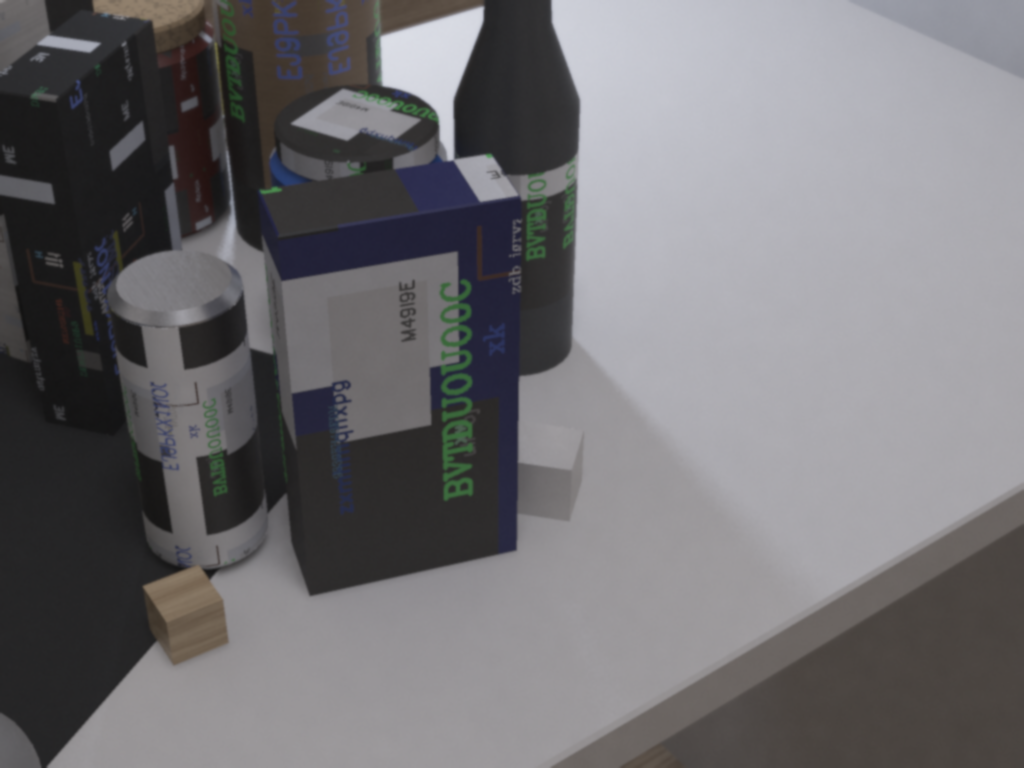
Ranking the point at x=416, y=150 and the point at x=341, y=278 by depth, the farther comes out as the point at x=416, y=150.
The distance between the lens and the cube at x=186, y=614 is 65.3 cm.
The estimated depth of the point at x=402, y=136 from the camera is 74.8 cm.
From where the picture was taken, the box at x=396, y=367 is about 64.3 cm away.
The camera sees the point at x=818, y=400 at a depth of 81.4 cm.
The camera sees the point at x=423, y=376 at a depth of 65.0 cm.
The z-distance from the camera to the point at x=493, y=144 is 75.3 cm.
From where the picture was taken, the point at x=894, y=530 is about 73.5 cm away.
